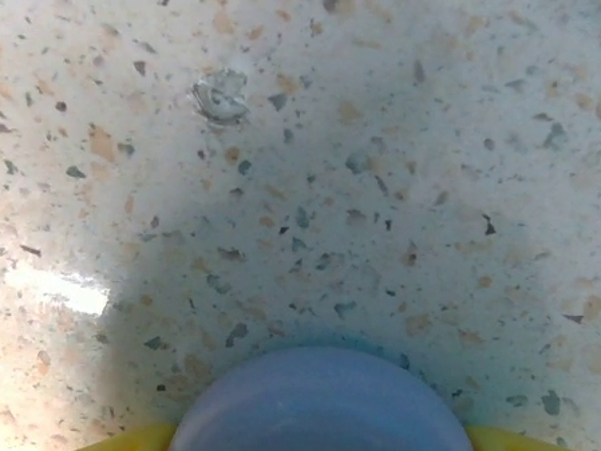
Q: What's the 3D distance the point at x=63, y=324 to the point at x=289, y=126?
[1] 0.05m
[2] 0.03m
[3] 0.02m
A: [1]
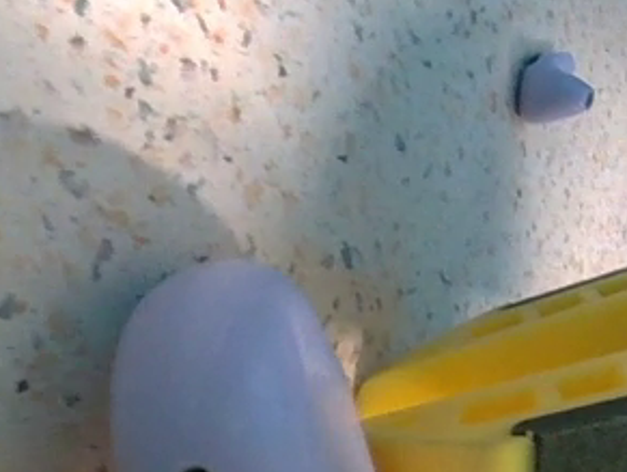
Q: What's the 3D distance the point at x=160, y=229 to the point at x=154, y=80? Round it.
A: 0.02m.
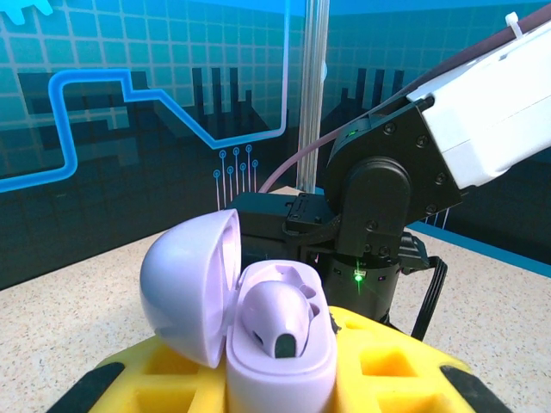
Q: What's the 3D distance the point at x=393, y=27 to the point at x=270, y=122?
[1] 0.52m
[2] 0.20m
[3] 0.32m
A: [3]
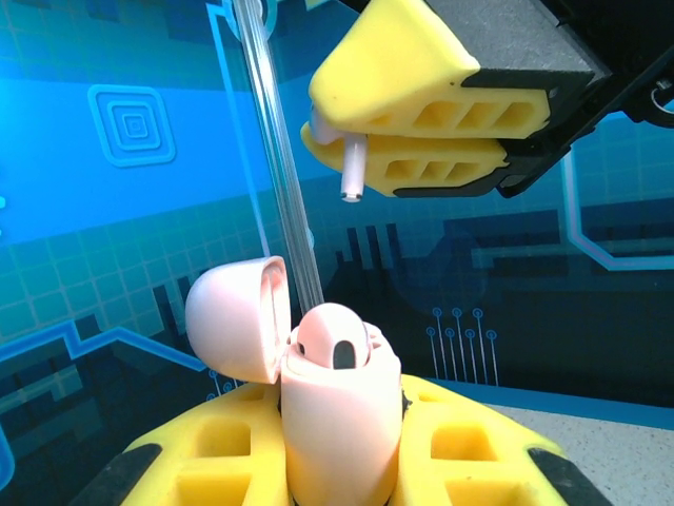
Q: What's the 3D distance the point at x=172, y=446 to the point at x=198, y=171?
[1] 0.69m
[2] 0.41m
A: [1]
